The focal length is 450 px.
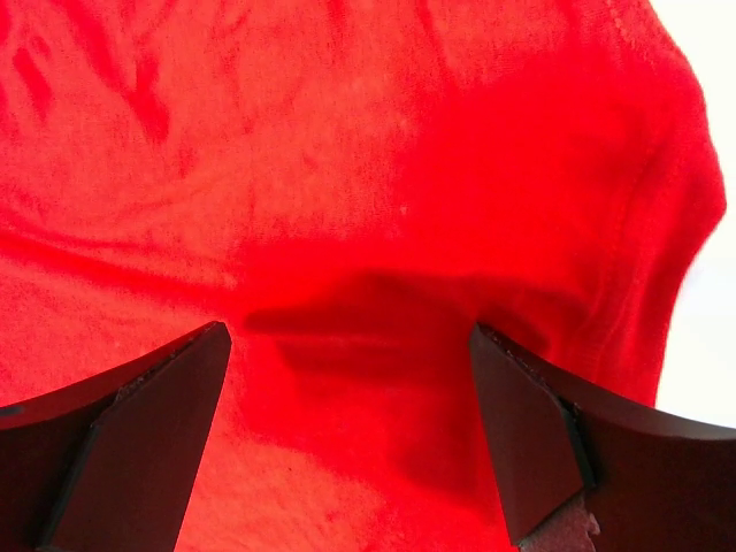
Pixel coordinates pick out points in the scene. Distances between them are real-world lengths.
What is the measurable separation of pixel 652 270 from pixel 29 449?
0.473 ft

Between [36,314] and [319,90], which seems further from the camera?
[36,314]

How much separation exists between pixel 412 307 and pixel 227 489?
0.371 feet

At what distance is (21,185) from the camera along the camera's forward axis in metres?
0.179

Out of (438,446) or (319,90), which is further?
(438,446)

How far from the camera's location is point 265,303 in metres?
0.161

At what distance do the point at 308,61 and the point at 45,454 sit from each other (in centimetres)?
12.1

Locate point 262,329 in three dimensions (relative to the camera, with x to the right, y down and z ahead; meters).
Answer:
(-0.039, 0.017, 0.166)

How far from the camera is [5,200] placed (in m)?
0.183

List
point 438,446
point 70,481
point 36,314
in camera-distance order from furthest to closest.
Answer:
point 36,314
point 438,446
point 70,481

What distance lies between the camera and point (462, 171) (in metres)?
0.133

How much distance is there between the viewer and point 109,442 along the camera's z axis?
8.1 cm

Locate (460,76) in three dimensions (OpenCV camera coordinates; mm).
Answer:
(26, -58, 126)

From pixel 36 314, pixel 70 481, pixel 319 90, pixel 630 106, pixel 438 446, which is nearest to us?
pixel 70 481

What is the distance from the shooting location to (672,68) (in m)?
0.113

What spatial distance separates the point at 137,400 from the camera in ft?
0.296

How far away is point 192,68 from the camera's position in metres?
0.147

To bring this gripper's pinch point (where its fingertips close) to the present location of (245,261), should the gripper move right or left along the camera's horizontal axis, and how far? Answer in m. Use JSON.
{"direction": "left", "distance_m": 0.037}

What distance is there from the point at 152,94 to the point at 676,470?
0.174 metres

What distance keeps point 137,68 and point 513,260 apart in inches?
5.53

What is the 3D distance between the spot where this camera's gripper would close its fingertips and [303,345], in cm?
2.3

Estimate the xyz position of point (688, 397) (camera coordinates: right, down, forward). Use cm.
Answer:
(9.7, 3.5, 13.6)

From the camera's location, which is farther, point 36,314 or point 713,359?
point 36,314

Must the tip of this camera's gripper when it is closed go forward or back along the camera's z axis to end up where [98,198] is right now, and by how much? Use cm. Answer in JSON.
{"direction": "forward", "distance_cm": 2.2}

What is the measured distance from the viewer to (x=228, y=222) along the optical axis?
0.512 ft

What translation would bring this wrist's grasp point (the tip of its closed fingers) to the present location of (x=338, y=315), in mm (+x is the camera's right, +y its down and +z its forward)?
(-4, -5, 5)

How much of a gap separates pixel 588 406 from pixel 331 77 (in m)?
0.113
